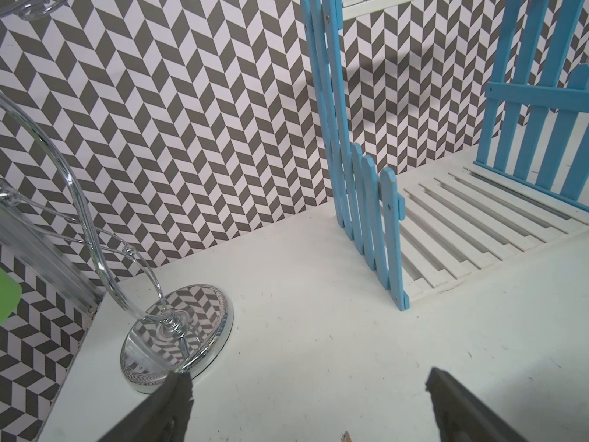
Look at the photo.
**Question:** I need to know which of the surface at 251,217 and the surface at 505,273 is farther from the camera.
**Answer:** surface at 251,217

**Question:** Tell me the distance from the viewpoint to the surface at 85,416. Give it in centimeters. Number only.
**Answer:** 28.6

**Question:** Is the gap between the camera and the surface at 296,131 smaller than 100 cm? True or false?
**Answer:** True

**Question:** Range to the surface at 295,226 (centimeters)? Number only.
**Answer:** 47.5

